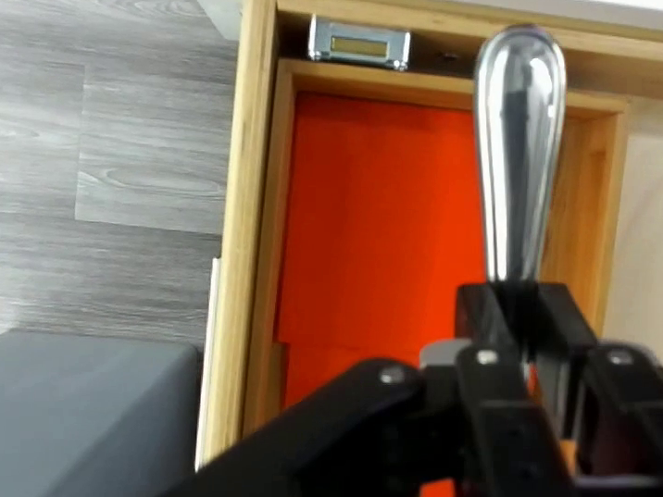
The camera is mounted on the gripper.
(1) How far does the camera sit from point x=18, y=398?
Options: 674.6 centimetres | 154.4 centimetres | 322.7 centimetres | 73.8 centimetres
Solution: 73.8 centimetres
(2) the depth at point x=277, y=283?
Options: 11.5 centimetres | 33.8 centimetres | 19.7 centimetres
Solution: 33.8 centimetres
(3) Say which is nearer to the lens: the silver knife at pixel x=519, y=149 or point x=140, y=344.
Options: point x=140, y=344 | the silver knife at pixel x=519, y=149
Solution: the silver knife at pixel x=519, y=149
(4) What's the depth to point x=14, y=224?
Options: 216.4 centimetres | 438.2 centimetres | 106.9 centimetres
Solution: 106.9 centimetres
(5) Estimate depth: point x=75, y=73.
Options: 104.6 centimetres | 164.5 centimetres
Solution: 104.6 centimetres
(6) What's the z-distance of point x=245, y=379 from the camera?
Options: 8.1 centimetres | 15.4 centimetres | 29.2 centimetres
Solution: 29.2 centimetres
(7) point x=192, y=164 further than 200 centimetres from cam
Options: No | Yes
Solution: No
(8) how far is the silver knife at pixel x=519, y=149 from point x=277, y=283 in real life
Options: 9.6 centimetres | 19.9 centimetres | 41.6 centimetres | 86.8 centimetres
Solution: 19.9 centimetres
